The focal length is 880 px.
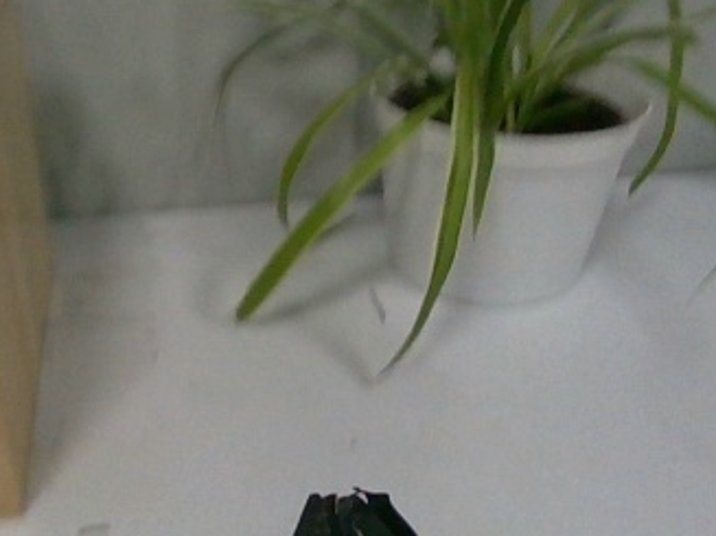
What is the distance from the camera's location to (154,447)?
0.467 meters

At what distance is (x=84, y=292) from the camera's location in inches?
23.37

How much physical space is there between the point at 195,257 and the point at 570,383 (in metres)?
0.277

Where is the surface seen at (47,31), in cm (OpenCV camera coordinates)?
(-21.5, -16.4, 58.8)

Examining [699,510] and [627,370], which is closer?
[699,510]

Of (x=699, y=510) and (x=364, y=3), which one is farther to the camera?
(x=364, y=3)

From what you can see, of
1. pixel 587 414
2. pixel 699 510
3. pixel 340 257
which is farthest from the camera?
pixel 340 257

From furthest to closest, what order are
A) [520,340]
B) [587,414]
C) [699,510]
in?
[520,340] > [587,414] > [699,510]

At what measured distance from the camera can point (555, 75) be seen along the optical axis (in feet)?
1.891

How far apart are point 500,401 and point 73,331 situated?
0.897 ft

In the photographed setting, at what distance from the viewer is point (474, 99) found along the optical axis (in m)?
0.513

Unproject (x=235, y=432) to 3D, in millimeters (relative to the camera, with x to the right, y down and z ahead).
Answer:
(-69, 93, 484)

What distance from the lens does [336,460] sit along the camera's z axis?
0.472 m

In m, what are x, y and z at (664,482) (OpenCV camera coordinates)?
(0.158, 0.113, 0.477)

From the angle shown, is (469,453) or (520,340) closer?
(469,453)

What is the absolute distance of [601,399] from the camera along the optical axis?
535 millimetres

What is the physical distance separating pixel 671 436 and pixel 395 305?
18.9cm

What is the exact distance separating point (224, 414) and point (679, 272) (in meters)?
0.357

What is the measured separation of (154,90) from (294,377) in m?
0.247

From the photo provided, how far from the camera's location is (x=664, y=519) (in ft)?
1.491

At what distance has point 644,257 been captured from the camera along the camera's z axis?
2.228 feet

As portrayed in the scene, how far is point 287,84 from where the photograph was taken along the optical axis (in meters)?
0.657

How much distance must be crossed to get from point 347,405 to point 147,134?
274 mm
